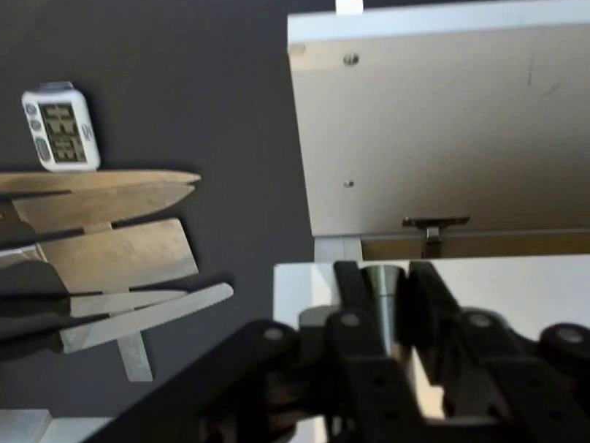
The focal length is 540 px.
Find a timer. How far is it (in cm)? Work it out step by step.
Position in the image: (61, 129)
Edges: (48, 84), (74, 171)
Size in the image = √((74 − 48)² + (171 − 84)²) = 91 px
Physical size ≈ 8.8 cm
Depth = focal length × physical size / size in the image = 540 × 8.8 / 91 = 52.2 cm
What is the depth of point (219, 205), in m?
0.587
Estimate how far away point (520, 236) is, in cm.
57.1
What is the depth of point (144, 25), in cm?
49.1
